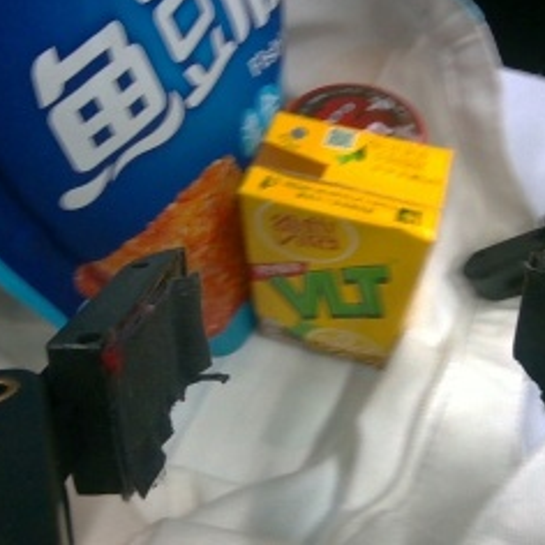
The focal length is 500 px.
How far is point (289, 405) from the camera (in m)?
0.229
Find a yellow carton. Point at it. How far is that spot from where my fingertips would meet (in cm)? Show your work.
Where the fingertips would meet: at (355, 297), depth ≈ 11.2 cm
Yellow carton: at (345, 185), depth ≈ 16.0 cm
Ahead = object depth − fingertip depth = 16.0 − 11.2 = 4.8 cm
Right of the fingertips ≈ 0.1 cm
Down from the fingertips ≈ -3.3 cm
Straight-line distance = √(ahead² + right² + down²) = √(4.8² + 0.1² + (-3.3)²) = 5.8 cm
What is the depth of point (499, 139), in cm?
22.3
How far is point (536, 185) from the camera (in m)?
0.306
